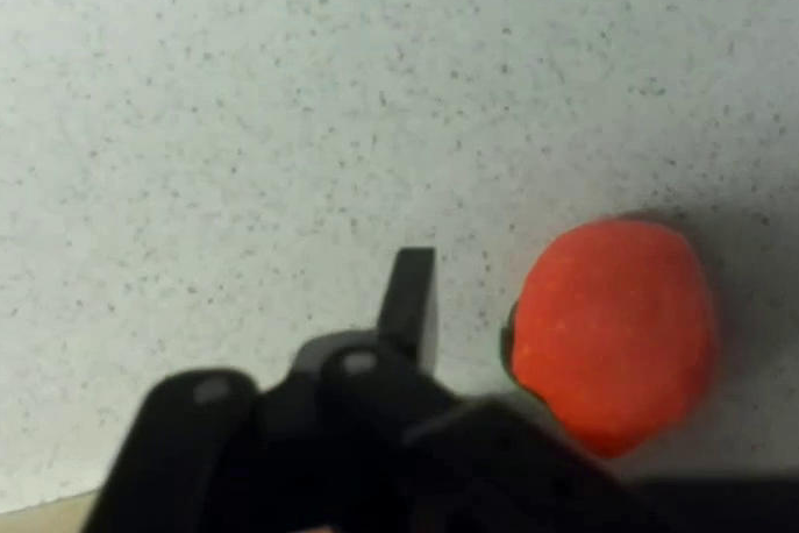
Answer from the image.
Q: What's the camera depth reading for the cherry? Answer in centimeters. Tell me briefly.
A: About 20.0 cm.
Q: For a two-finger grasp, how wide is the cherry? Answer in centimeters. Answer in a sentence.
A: I'd estimate 5.3 cm.
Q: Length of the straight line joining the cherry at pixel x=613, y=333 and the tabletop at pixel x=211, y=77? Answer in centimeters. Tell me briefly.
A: Roughly 13.1 cm in a straight line.
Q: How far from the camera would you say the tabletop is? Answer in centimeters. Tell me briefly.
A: Depth: 23.9 cm.
